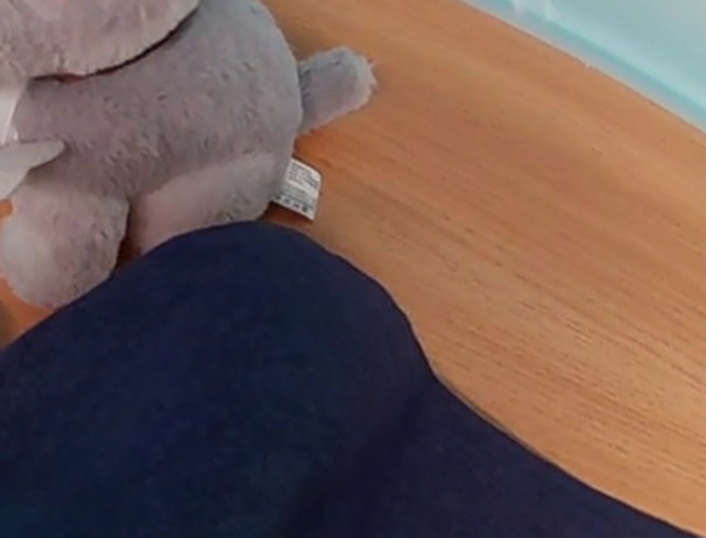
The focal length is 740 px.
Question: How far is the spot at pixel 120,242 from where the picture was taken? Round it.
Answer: Somewhere near 29 centimeters.

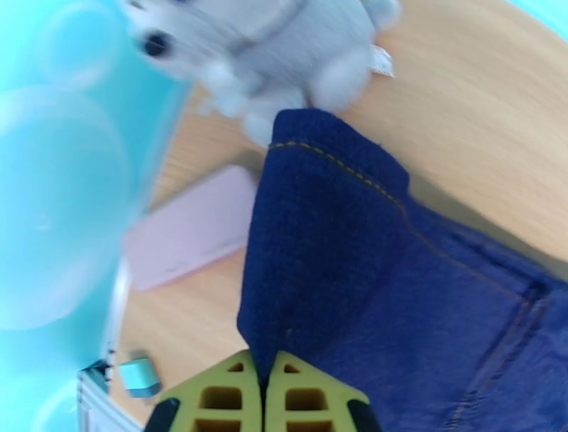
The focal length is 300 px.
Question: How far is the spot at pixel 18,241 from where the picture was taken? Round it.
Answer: Somewhere near 23 centimeters.

